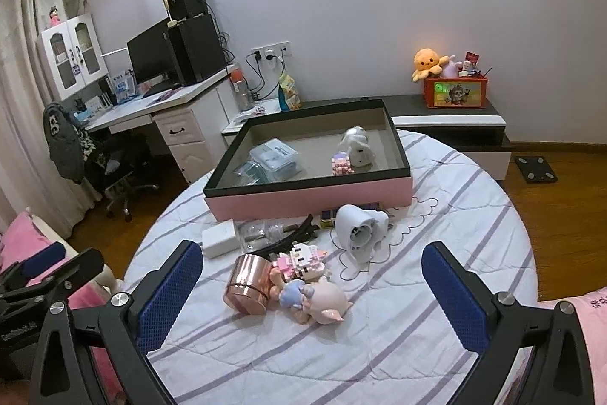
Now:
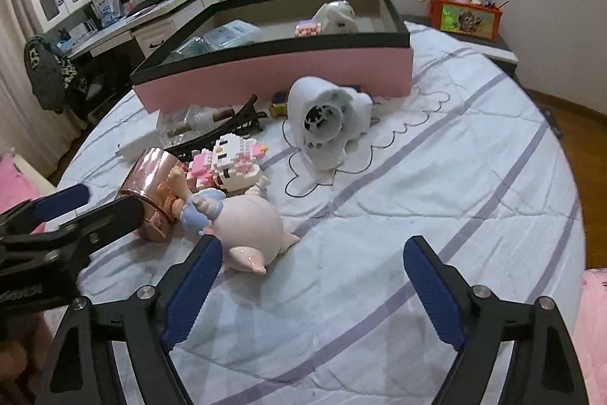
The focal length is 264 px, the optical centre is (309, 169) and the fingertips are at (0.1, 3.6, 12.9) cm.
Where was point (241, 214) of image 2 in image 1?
[326, 293]
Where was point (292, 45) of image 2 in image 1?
[332, 181]
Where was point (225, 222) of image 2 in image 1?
[317, 298]
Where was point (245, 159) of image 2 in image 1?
[315, 260]
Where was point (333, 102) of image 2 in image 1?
[366, 223]
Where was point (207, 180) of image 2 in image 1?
[291, 274]
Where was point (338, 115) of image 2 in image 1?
[369, 228]
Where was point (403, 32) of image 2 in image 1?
[405, 165]
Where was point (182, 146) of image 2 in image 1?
[263, 250]
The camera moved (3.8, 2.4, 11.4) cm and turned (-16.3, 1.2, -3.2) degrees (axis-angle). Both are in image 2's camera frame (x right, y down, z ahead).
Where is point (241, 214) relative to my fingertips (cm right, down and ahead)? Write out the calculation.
In image 1: (326, 293)
Lens distortion: small
Corrected for the turn = (326, 293) rotated by (16.3, -1.2, 3.2) degrees = (315, 211)
Parallax in x = 315 − 241 = 74 px
Pixels from centre = 315 − 309 = 6 px
Depth = (focal length × move right − pixels from centre × move ahead) / parallax = (264 × 3.8 − 6 × 11.4) / 74 = (1003.2 − 68.4) / 74 = 934.8 / 74 = 12.6 cm
Right of the camera ≈ -3.4 cm
Down from the camera ≈ 2.2 cm
From the fingertips = (right, down, depth) − fingertips = (-3.4, 2.2, 12.6) − (0.1, 3.6, 12.9) = (-3.5, -1.4, -0.3) cm
Between the fingers? maybe
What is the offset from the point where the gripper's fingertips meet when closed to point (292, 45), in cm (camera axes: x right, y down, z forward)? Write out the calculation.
In image 1: (332, 181)
Lens distortion: too large to triangulate
Estimated depth ≈ 18.9 cm
Right of the camera ≈ -1.4 cm
Down from the camera ≈ -9.6 cm
From the fingertips = (right, down, depth) − fingertips = (-1.4, -9.6, 18.9) − (0.1, 3.6, 12.9) = (-1.5, -13.2, 6.0) cm
Between the fingers? no
